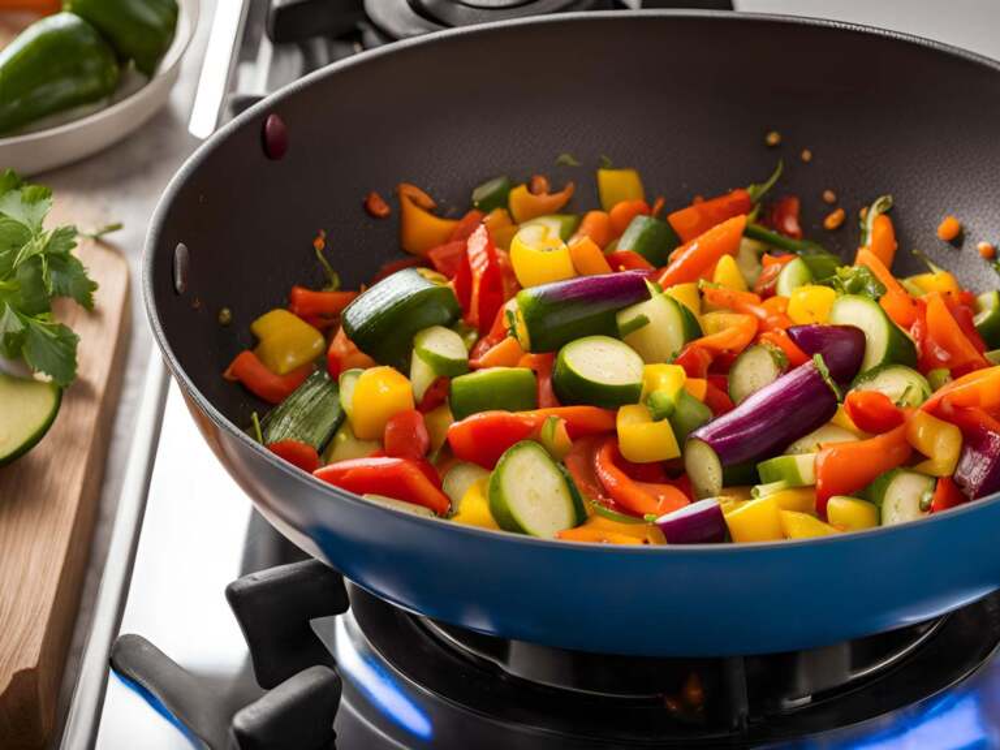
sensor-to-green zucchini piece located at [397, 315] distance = 69.9 cm
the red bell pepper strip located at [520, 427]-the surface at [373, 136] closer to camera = the red bell pepper strip located at [520, 427]
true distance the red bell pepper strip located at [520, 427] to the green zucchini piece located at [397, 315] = 7.7 cm
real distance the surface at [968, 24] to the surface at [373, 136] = 31.7 cm
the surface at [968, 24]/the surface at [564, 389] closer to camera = the surface at [564, 389]
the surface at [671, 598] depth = 54.0 cm
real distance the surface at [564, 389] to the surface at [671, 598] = 13.4 cm
